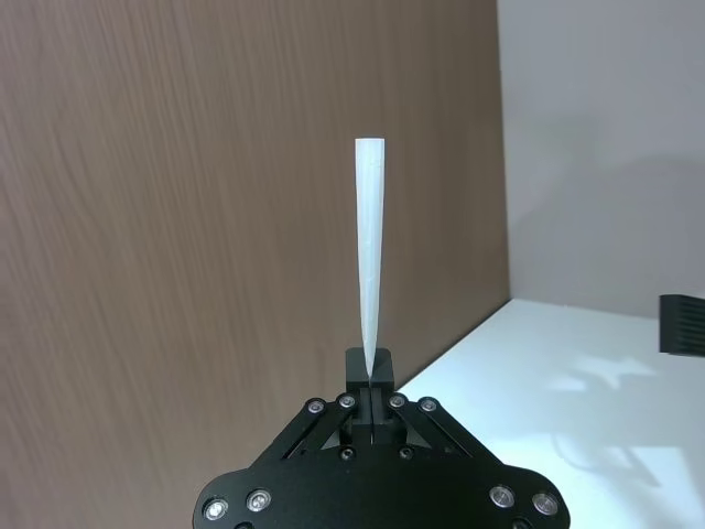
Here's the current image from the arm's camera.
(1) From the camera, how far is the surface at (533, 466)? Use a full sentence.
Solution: In this image, the depth of the surface at (533, 466) is roughly 17.2 inches.
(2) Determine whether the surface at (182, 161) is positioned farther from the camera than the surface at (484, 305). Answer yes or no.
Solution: no
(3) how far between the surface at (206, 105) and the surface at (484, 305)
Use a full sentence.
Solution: The surface at (206, 105) and the surface at (484, 305) sit about 22.8 inches from each other.
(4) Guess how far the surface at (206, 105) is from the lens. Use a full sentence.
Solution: Relative to the camera, the surface at (206, 105) sits at a depth of 14.2 inches.
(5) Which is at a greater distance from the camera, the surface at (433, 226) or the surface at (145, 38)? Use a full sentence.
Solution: Comparing the surface at (433, 226) with the surface at (145, 38), the object at greater depth is the surface at (433, 226).
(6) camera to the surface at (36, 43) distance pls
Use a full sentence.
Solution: The estimated depth of the surface at (36, 43) from the camera is 10.8 inches.
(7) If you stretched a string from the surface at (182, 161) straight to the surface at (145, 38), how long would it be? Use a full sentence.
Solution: As the crow flies, the surface at (182, 161) to the surface at (145, 38) is 3.6 inches.
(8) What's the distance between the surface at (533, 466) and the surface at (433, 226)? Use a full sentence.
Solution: The distance of the surface at (533, 466) from the surface at (433, 226) is about 13.0 inches.
